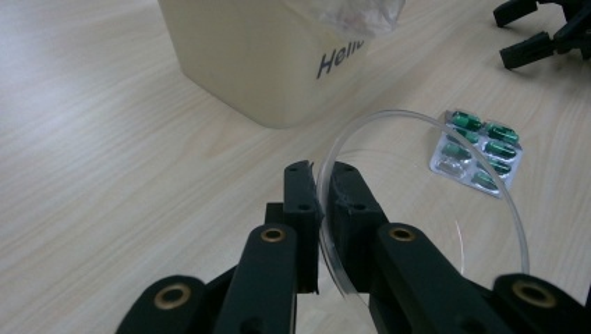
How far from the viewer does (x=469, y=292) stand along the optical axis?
0.053 meters

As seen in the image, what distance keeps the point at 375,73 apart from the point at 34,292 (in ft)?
1.024

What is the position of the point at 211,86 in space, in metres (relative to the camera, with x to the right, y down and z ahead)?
(-0.073, -0.069, 0.261)

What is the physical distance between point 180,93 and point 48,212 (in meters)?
0.133

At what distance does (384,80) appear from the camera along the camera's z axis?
300mm

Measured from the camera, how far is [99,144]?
228 millimetres

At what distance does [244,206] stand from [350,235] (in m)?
0.135

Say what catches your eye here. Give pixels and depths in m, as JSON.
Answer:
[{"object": "bin", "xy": [279, 56], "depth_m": 0.194}, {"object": "blister pack", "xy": [499, 149], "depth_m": 0.230}]

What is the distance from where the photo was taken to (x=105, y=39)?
310mm

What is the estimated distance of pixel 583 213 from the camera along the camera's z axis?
221 mm

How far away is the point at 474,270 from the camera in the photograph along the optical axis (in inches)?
7.40

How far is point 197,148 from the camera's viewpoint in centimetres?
23.3

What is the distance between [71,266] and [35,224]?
0.041m

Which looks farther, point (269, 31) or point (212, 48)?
point (212, 48)

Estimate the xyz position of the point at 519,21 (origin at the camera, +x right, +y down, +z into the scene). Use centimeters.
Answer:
(29.7, -19.4, 39.9)

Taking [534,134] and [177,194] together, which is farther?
[534,134]

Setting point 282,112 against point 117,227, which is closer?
point 117,227

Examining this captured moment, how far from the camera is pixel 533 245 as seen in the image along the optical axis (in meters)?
0.203
